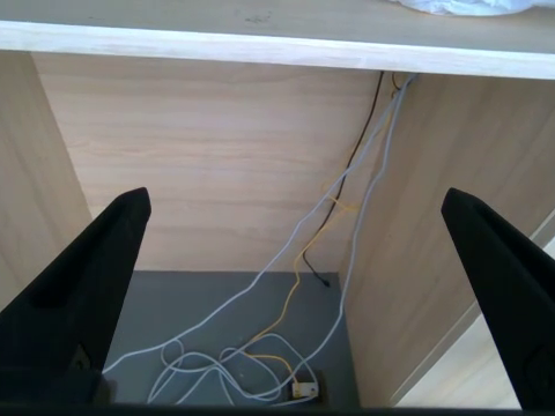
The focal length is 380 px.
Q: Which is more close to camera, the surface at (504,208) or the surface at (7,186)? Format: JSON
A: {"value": "surface at (504,208)"}
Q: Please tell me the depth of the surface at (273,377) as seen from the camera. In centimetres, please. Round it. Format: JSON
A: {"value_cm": 104}
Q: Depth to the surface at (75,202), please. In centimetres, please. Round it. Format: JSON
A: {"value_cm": 94}
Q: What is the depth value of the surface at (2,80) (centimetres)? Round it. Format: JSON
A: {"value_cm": 66}
